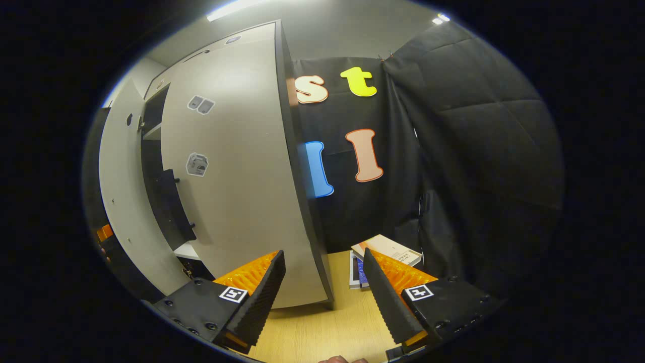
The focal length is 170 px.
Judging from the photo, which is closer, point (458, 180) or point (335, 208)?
point (458, 180)

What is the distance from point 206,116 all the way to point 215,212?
199mm

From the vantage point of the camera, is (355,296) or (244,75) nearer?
(244,75)

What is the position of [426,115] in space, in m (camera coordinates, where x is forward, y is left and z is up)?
(0.595, -0.505, 0.385)

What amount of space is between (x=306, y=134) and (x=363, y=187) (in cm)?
41.2

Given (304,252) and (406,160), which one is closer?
(304,252)

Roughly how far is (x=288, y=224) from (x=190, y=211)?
0.200 metres

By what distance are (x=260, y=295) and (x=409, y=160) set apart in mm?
904

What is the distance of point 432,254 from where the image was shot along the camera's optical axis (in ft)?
2.242

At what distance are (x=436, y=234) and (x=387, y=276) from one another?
0.866m

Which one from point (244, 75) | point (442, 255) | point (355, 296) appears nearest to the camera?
point (244, 75)

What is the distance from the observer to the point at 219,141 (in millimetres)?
220

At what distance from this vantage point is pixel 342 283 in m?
0.544

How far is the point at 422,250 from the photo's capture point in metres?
0.754

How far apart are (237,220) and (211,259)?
0.489ft

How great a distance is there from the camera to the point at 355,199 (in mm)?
803

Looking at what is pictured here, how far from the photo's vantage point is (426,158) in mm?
716

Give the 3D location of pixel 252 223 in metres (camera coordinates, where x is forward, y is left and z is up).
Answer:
(0.258, 0.127, -0.078)

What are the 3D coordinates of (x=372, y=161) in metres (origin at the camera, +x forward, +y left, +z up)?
(0.795, -0.256, 0.139)

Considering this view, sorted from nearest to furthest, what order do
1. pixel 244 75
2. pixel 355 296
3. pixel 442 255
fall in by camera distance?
pixel 244 75, pixel 355 296, pixel 442 255

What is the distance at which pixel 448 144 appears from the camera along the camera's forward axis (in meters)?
0.524

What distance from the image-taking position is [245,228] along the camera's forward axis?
257mm

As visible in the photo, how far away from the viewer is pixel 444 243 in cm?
62.6
